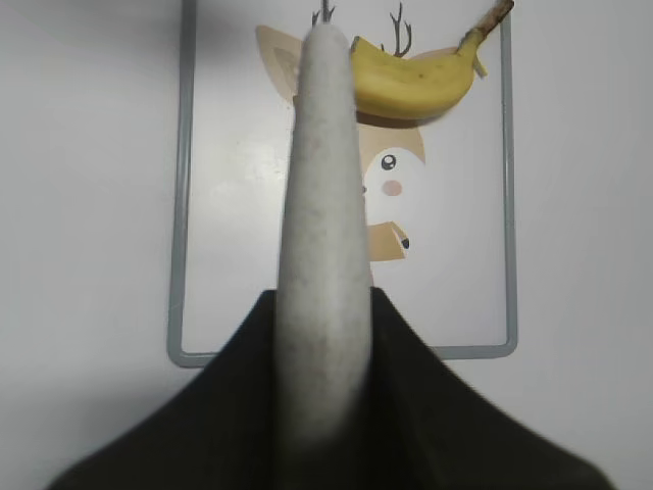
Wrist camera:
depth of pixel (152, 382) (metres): 0.29
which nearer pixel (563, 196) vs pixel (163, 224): pixel (163, 224)
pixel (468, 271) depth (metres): 0.33
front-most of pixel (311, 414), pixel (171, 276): pixel (311, 414)
